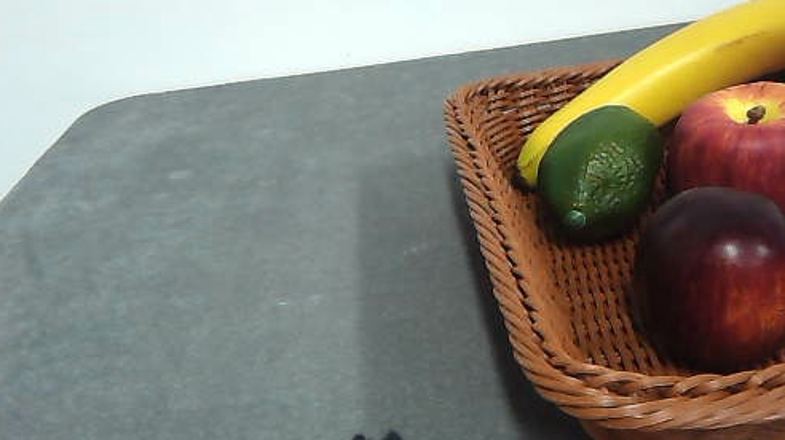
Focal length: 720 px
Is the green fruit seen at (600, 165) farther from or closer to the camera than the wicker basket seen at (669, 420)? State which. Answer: farther
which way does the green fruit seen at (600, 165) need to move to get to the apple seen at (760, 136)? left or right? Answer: right
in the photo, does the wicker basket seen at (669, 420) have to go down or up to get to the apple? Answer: up
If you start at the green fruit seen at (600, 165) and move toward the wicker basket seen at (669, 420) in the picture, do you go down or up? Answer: down
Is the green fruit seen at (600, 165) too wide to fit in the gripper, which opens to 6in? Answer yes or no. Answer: no
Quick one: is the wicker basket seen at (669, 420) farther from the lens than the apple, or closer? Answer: closer
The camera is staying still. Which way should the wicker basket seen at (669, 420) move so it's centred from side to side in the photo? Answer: left
